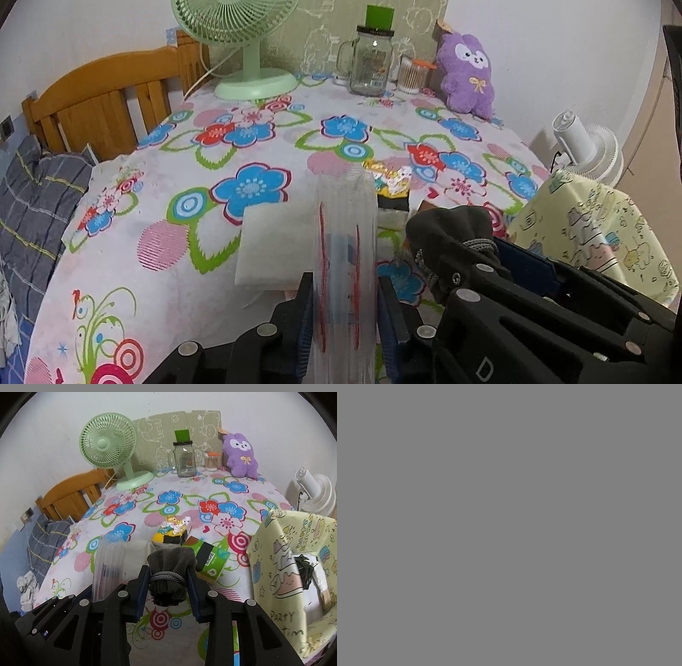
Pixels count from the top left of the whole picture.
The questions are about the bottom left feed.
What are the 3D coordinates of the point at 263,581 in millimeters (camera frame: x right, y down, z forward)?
(109, 50, 110)

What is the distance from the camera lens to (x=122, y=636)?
0.048 meters

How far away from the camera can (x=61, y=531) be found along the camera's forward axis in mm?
685

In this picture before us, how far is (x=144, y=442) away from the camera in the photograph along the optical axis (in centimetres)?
47.6

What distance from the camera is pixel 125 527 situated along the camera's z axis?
0.301 m

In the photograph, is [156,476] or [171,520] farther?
[156,476]

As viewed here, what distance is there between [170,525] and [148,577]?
5.62 inches

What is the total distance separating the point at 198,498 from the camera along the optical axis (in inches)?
12.92

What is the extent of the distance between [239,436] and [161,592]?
614 mm

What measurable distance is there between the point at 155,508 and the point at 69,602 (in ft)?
0.936

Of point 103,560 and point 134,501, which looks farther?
point 134,501

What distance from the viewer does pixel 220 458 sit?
0.480m

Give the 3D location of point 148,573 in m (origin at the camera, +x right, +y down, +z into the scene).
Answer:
(-0.017, 0.032, 0.109)

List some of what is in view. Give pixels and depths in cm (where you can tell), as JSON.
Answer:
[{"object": "packet", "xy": [109, 557], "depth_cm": 13.1}, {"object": "green pack", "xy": [211, 557], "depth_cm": 17.3}, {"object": "green fan", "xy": [107, 445], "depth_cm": 30.1}, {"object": "yellow cartoon-print box", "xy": [284, 560]}, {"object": "purple plush rabbit", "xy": [241, 455], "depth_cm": 35.7}, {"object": "yellow-black snack bag", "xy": [170, 533], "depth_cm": 22.6}]

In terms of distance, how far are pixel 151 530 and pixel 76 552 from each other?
0.208m

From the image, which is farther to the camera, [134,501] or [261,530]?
[134,501]

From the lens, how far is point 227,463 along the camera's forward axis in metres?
0.410

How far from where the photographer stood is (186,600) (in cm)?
16.2
